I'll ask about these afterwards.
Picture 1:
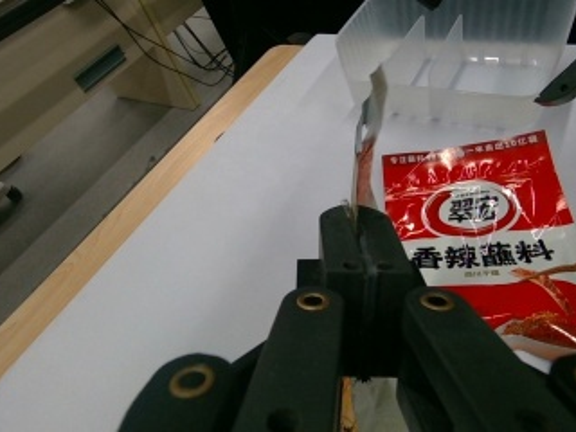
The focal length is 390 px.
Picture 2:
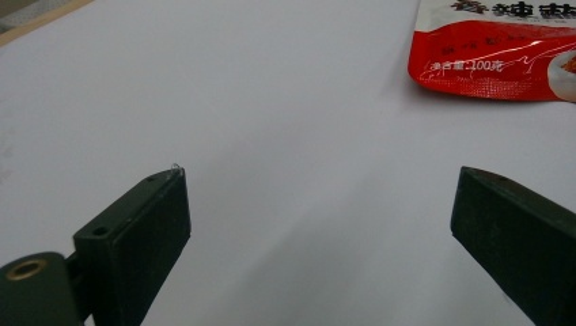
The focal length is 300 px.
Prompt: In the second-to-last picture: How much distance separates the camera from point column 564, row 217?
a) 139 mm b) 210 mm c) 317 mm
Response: c

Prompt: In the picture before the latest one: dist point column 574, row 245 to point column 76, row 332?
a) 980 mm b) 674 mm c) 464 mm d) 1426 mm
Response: c

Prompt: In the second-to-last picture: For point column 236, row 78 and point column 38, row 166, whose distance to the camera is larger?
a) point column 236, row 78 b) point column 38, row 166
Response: b

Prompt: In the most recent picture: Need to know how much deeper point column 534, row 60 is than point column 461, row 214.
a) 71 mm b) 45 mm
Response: a

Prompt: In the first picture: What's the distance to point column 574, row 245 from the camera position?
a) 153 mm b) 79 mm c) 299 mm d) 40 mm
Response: c

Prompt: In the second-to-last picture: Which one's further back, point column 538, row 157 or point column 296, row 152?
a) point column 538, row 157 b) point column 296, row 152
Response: b

